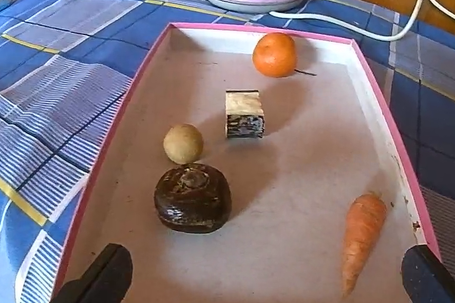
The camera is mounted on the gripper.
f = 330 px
**Question:** Which would a vertical shutter slit moving right-to-left across the frame expose last, the dark brown round fruit @ (193, 193) or the carrot @ (367, 215)?
**Answer:** The dark brown round fruit.

**Question:** Pick the item nearer the photo's right edge: the carrot @ (367, 215) or the dark brown round fruit @ (193, 193)?
**Answer:** The carrot.

**Question:** If you crop this photo a little at a time from the bottom edge, which of the orange @ (275, 57) or the dark brown round fruit @ (193, 193) gets cut off first?
**Answer:** The dark brown round fruit.

